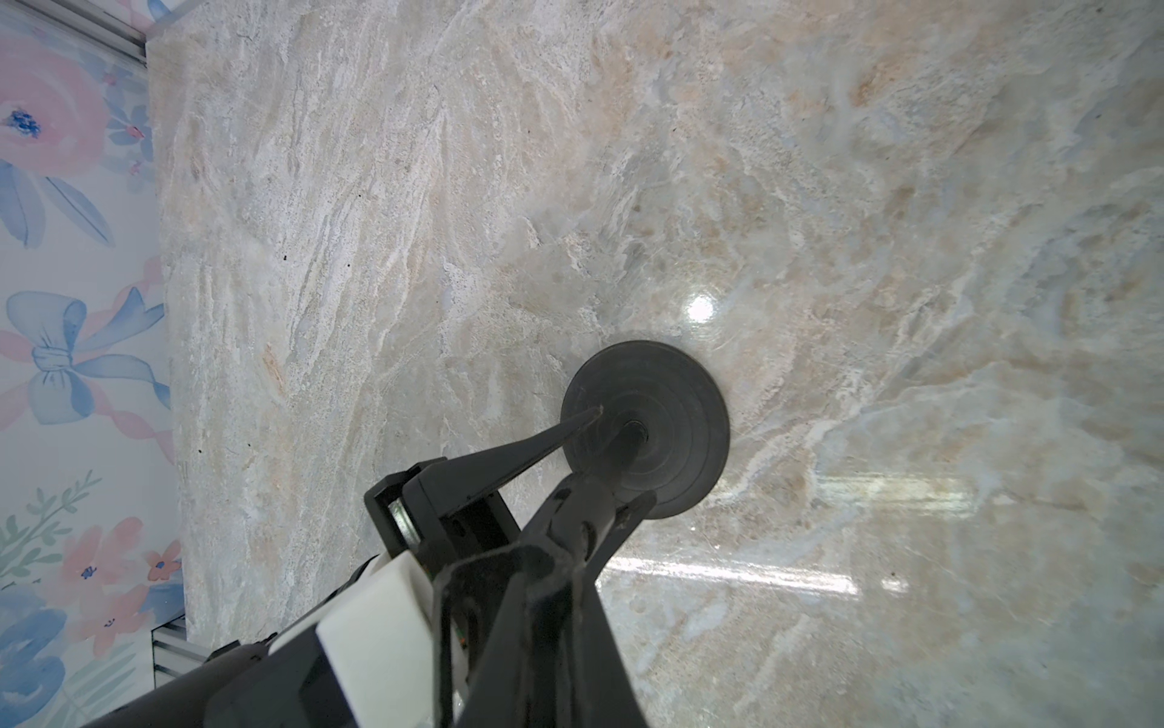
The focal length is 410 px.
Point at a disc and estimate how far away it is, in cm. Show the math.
Position in the image: (644, 380)
Edges: (573, 376), (722, 471)
Size in the image = sqrt((722 - 573)^2 + (471 - 376)^2) = 177 px
Actual size: about 11.3 cm
Distance from the camera = focal length * actual size / size in the image = 410 * 11.3 / 177 = 26.2 cm
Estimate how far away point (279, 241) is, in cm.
43.0
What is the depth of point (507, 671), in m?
0.06
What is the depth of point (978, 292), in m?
0.22
